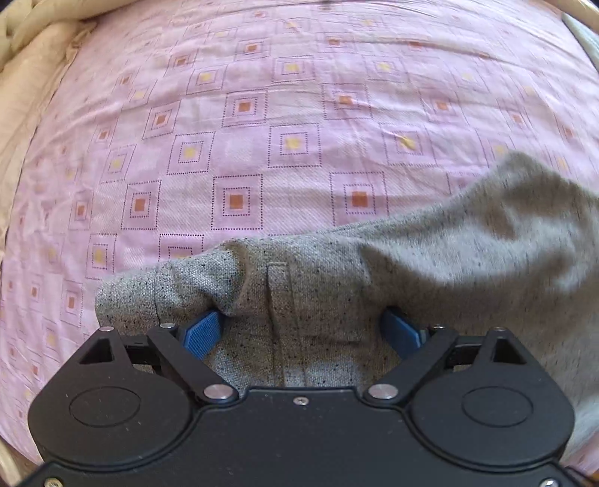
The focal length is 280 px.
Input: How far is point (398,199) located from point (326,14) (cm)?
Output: 24.9 cm
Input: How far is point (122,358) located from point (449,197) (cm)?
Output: 20.0 cm
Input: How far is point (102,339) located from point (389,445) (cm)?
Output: 9.4 cm
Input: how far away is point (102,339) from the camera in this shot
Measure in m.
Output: 0.077 m
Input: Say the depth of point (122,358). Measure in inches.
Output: 2.7 in
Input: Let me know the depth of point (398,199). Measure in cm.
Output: 17.7 cm
